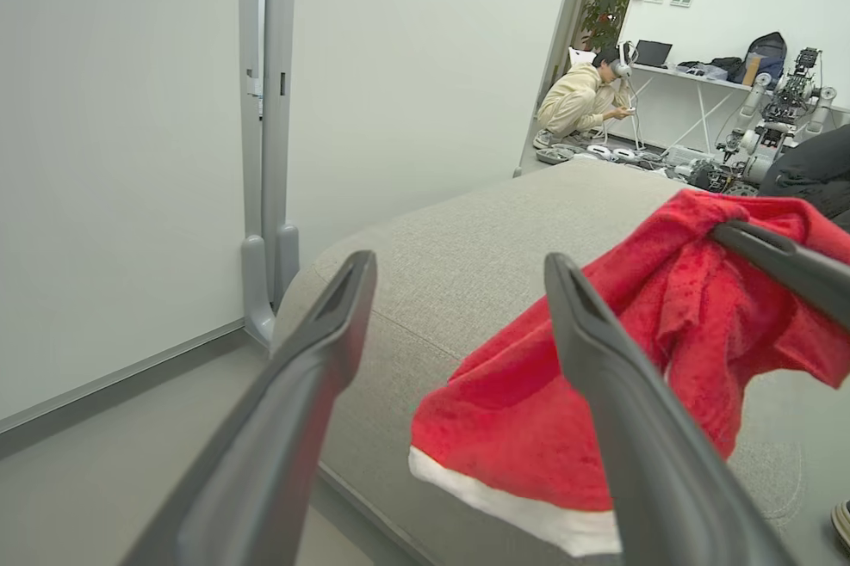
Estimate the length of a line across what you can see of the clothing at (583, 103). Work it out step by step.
True span ≈ 48.7 cm
Edges: (565, 74), (597, 125)
Apparent span = sqrt((597 - 565)^2 + (125 - 74)^2) = 60 px
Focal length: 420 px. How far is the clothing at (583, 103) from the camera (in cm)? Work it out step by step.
Distance from the camera = focal length * true span / apparent span = 420 * 48.7 / 60 = 340.9 cm
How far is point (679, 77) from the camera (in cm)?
368.8
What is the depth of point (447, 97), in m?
1.006
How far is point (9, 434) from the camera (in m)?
0.540
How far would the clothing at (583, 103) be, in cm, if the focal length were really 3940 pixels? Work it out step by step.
Distance from the camera = focal length * true span / apparent span = 3940 * 48.7 / 60 = 3198.0 cm
